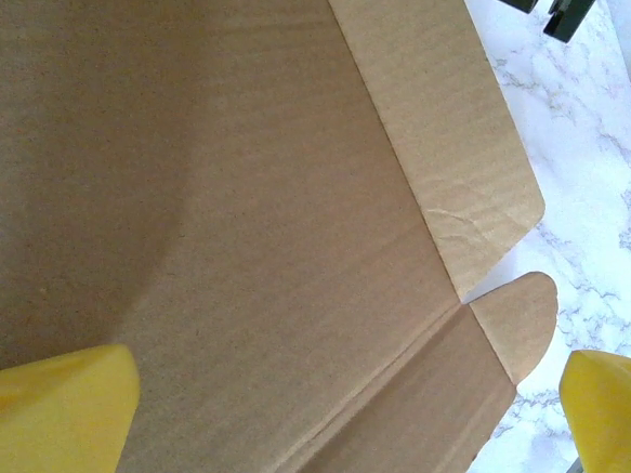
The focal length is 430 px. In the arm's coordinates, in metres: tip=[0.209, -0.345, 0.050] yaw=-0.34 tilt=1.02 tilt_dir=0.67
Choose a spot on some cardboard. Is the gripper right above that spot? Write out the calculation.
Cardboard: at (212, 213)
Spot straight below the gripper: (260, 368)
Error right in the picture ≈ -0.019 m
Error up in the picture ≈ 0.043 m
Picture right, in the arm's axes = (cos(yaw), sin(yaw)) = (cos(-0.34), sin(-0.34)) = (0.943, -0.333)
Picture up, in the arm's axes = (-sin(yaw), cos(yaw)) = (0.333, 0.943)
Move = error right * picture right + error up * picture up = -0.019 * (0.943, -0.333) + 0.043 * (0.333, 0.943) = (-0.004, 0.047) m
New position = tip + move = (0.209, -0.345) + (-0.004, 0.047) = (0.205, -0.298) m
Distance to move = sqrt((-0.004)^2 + 0.047^2) = 0.047 m
Lined up (within 0.02 m)? 0.047 >= 0.02, so no
